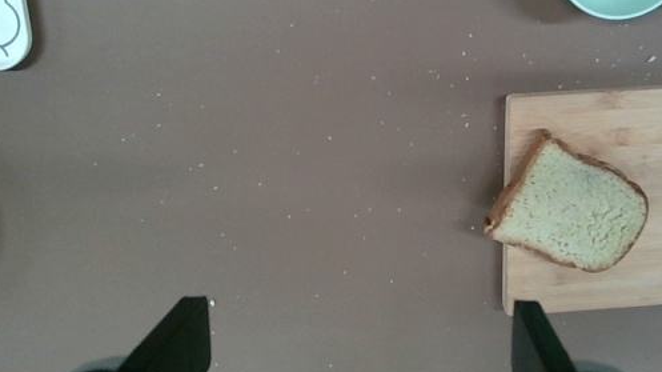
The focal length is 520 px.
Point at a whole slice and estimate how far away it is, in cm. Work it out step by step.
Location: (565, 207)
Edge pixels: (545, 257), (599, 160)
Apparent span = √((599 - 545)² + (257 - 160)²) = 111 px
Actual span ≈ 10.8 cm
Depth = focal length × actual span / apparent span = 520 × 10.8 / 111 = 50.6 cm
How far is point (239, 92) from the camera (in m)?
0.478
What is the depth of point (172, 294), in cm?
53.5
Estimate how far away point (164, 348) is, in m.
0.121
